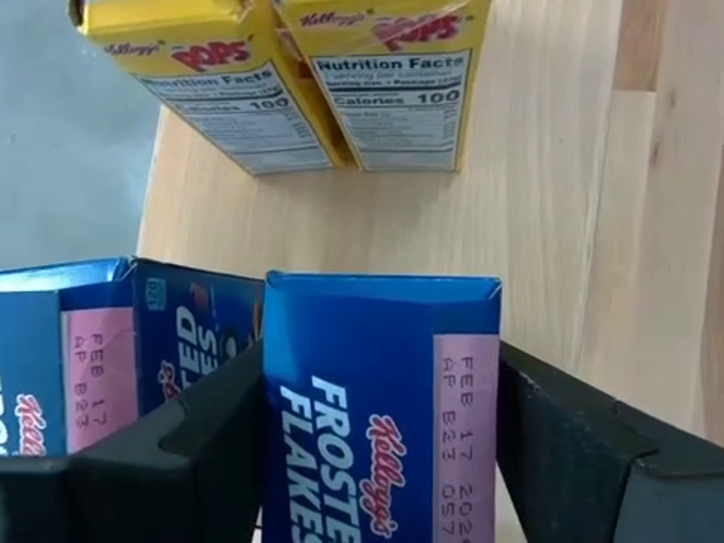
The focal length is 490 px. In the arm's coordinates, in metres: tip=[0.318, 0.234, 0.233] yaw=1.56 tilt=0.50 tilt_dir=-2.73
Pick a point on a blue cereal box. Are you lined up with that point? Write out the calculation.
Blue cereal box: pixel (383, 341)
Where the gripper would land: (386, 360)
Error right in the picture ≈ 0.004 m
Error up in the picture ≈ 0.005 m
Picture right, in the arm's axes = (cos(yaw), sin(yaw)) = (cos(1.56), sin(1.56)) = (0.011, 1.000)
Picture up, in the arm's axes = (-sin(yaw), cos(yaw)) = (-1.000, 0.011)
Move = error right × picture right + error up × picture up = 0.004 × (0.011, 1.000) + 0.005 × (-1.000, 0.011) = (-0.005, 0.004) m
New position = tip + move = (0.318, 0.234) + (-0.005, 0.004) = (0.313, 0.238) m
Length of the move = √((-0.005)² + 0.004²) = 0.006 m
Lined up (within 0.02 m)? 0.006 < 0.02, so yes
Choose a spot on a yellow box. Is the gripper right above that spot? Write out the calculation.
Yellow box: pixel (198, 47)
Where the gripper would land: (386, 360)
Error right in the picture ≈ -0.038 m
Error up in the picture ≈ 0.069 m
Picture right, in the arm's axes = (cos(yaw), sin(yaw)) = (cos(1.56), sin(1.56)) = (0.011, 1.000)
Picture up, in the arm's axes = (-sin(yaw), cos(yaw)) = (-1.000, 0.011)
Move = error right × picture right + error up × picture up = -0.038 × (0.011, 1.000) + 0.069 × (-1.000, 0.011) = (-0.069, -0.037) m
New position = tip + move = (0.318, 0.234) + (-0.069, -0.037) = (0.249, 0.197) m
Length of the move = √((-0.069)² + (-0.037)²) = 0.078 m
Lined up (within 0.02 m)? 0.078 ≥ 0.02, so no
